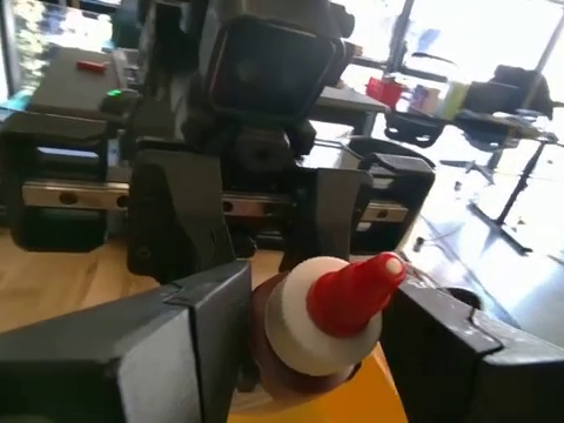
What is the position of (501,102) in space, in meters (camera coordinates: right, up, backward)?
(1.420, 0.705, -2.454)

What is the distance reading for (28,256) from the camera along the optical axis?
430 millimetres

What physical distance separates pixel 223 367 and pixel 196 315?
18mm

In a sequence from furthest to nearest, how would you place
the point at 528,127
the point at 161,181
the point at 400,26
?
1. the point at 400,26
2. the point at 528,127
3. the point at 161,181

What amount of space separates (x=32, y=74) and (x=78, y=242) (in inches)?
140.89

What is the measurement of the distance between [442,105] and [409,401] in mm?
2354

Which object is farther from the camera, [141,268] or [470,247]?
[470,247]

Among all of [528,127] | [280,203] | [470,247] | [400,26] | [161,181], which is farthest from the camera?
[400,26]

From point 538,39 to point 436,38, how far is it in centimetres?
98.5

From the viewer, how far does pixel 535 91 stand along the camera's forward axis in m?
2.826

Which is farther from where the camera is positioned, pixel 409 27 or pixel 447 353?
pixel 409 27

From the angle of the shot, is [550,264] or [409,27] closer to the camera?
[550,264]

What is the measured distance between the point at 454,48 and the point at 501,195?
1362 mm

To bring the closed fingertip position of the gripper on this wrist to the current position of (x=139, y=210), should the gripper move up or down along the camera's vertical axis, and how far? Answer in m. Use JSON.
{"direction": "up", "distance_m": 0.019}

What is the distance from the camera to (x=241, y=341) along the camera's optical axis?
0.293ft

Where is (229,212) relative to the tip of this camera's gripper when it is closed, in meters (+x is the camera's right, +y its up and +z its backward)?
(-0.033, 0.018, -0.056)

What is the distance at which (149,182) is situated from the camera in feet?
0.440

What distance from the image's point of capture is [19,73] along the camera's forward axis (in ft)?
9.693

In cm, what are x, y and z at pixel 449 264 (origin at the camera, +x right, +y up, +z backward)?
(102.0, -32.6, -231.5)

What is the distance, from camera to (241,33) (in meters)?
0.134

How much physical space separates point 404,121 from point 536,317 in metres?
1.428

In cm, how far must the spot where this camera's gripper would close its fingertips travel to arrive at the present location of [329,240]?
4.0

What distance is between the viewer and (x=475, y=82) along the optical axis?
2.235m

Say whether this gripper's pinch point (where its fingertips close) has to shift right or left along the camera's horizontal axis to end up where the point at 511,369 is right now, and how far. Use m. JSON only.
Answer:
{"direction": "right", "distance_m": 0.022}

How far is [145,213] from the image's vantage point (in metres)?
0.139

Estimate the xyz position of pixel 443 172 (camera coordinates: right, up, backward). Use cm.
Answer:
(151.6, 37.0, -356.8)

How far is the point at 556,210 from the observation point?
347.6cm
